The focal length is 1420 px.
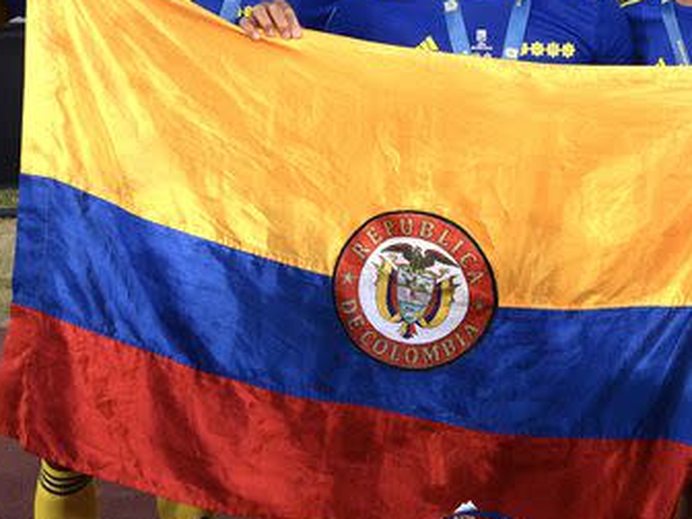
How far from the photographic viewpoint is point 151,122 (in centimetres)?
324

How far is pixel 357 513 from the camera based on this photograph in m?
3.13

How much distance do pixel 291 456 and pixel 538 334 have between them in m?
0.61

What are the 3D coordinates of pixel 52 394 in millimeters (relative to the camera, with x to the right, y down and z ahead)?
(-659, 303, 3258)

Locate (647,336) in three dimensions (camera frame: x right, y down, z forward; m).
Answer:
(0.63, 0.16, 2.96)

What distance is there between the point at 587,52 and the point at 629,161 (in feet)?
1.05

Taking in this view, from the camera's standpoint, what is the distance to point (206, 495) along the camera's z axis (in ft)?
10.5

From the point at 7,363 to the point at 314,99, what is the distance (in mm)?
915

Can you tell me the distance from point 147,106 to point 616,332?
1.17 meters

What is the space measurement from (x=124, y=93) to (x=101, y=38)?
0.45ft

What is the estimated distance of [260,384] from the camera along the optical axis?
3.17 m

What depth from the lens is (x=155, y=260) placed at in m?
3.23

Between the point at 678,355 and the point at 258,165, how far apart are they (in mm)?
1008

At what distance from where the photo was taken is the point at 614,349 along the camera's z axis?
2.98 meters

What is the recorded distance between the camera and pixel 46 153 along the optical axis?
326 centimetres

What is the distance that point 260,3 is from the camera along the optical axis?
3.34 m

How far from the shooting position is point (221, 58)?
323 cm

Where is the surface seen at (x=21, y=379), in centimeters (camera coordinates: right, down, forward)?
(-73, 27, 326)
